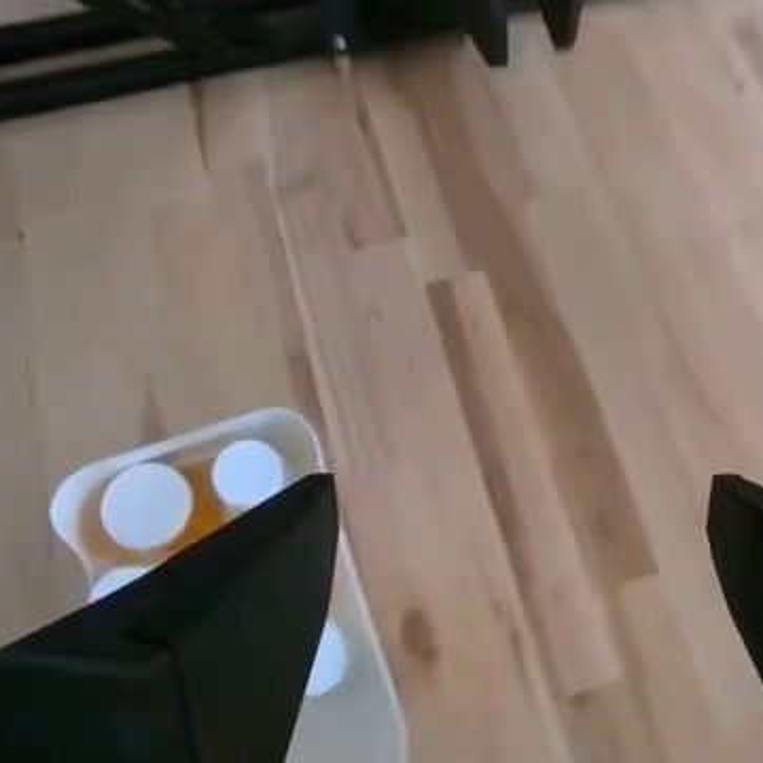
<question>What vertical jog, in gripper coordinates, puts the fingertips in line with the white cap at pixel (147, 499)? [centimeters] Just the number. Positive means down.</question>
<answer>12.7</answer>
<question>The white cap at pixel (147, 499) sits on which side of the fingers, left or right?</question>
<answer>left</answer>
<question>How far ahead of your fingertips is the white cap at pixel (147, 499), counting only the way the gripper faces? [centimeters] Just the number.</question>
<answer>21.8</answer>
